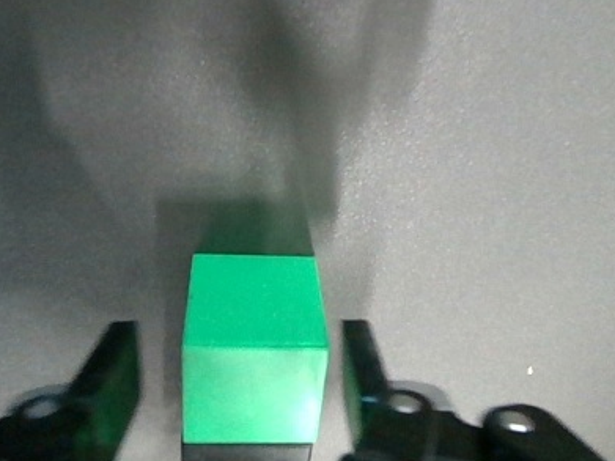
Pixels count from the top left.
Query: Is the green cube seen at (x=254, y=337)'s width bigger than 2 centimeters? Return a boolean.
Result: true
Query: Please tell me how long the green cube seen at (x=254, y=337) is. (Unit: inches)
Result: 1.8 inches
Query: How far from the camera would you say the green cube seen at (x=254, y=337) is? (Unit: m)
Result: 0.133 meters
